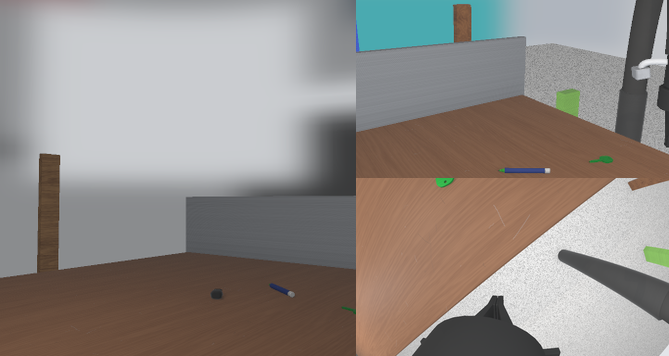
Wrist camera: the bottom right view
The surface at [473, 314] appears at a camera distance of 102 cm.
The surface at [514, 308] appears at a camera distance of 101 cm.
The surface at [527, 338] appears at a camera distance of 6 cm.
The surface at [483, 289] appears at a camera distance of 97 cm.
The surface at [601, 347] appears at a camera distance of 112 cm.
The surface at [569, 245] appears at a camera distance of 90 cm.
